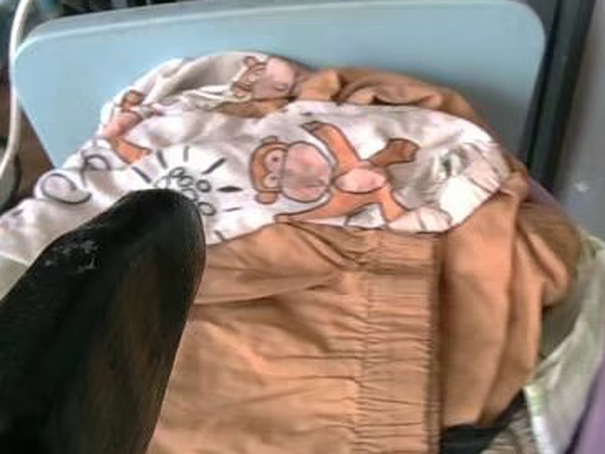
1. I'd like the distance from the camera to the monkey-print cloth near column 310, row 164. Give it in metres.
0.346 metres
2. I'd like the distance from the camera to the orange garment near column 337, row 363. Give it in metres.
0.274 metres
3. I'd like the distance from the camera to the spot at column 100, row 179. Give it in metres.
0.370 metres
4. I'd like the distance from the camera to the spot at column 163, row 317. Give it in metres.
0.092 metres
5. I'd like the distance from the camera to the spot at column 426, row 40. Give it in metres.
0.445 metres
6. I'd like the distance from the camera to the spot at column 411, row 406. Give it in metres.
0.260 metres
